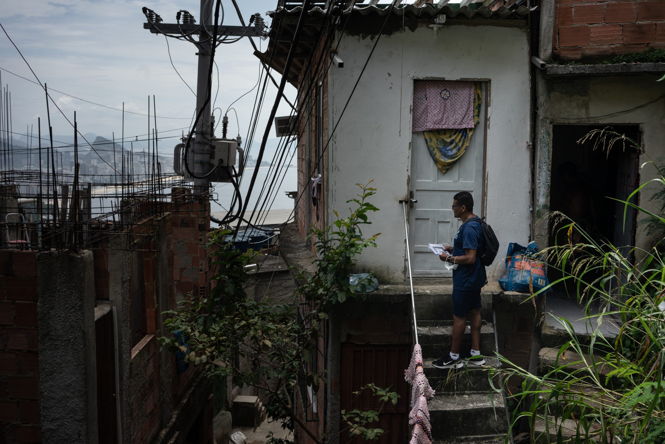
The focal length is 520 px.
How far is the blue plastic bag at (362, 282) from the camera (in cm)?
629.3
